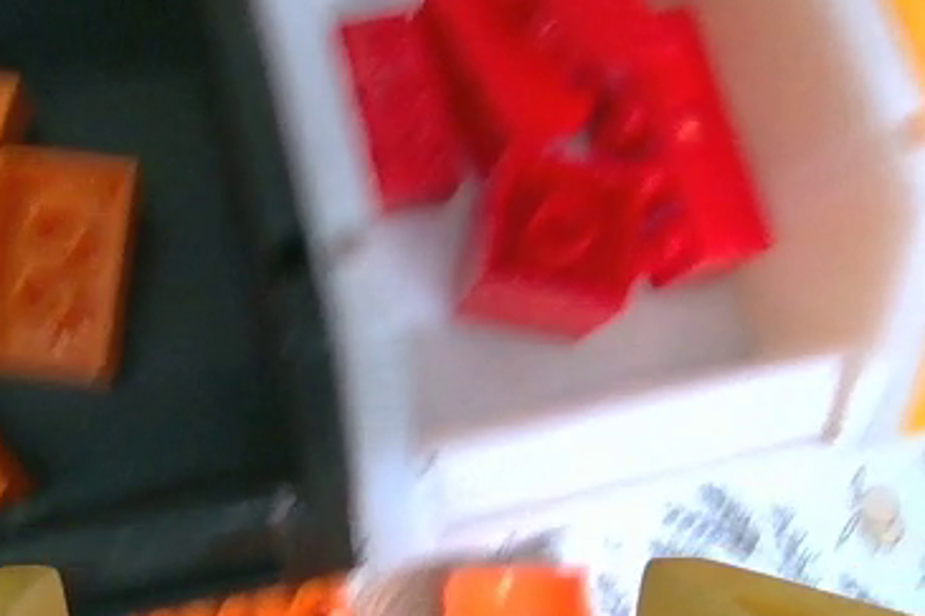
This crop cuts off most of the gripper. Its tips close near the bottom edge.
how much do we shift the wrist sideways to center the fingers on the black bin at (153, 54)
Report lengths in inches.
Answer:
2.0 inches to the left
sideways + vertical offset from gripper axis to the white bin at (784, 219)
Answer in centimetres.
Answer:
9.9 centimetres to the right; 2.0 centimetres down
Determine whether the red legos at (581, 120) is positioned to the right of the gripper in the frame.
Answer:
yes
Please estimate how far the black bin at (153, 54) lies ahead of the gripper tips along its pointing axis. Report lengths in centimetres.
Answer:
18.8 centimetres
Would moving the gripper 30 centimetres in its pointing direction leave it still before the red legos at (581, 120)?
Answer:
no
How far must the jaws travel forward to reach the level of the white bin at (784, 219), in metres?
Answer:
0.134 metres
